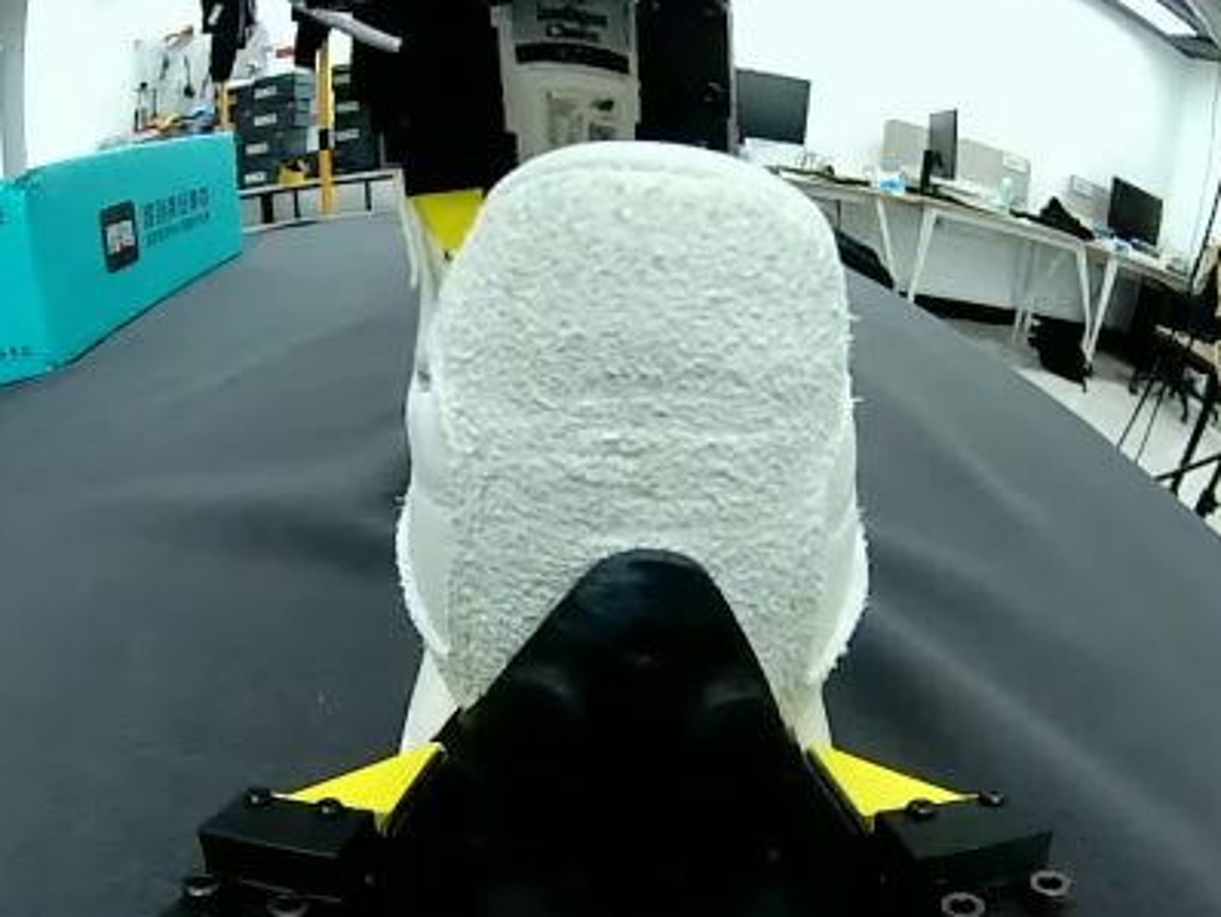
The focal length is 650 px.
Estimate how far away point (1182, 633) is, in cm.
16.7
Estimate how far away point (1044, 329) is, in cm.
306.7
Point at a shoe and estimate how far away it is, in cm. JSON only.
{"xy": [627, 400], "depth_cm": 7.5}
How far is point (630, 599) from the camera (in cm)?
7.7
